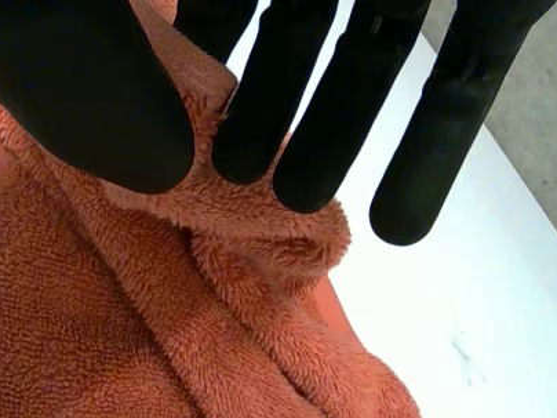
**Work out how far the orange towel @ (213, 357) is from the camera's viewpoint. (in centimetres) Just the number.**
18.7

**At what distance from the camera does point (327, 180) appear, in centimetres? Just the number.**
13.1

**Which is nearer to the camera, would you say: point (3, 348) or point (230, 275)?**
point (3, 348)

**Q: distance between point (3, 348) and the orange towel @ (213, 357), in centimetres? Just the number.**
7.0

